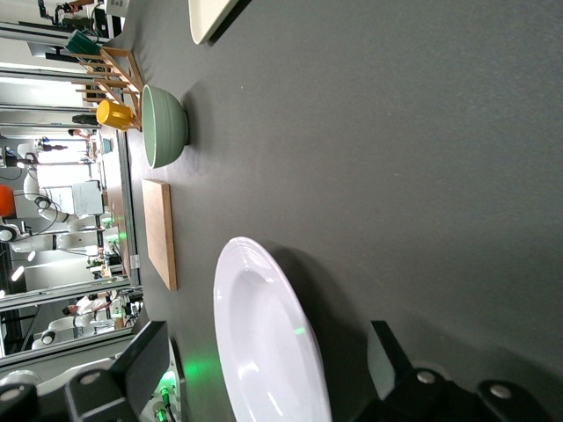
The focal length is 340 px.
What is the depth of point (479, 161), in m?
0.146
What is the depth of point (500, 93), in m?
0.136
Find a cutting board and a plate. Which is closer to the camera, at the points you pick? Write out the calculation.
Cutting board: at (155, 191), depth ~ 80.0 cm
Plate: at (268, 349), depth ~ 33.3 cm
Depths: 33.3 < 80.0
Answer: plate
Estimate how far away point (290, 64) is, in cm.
26.8
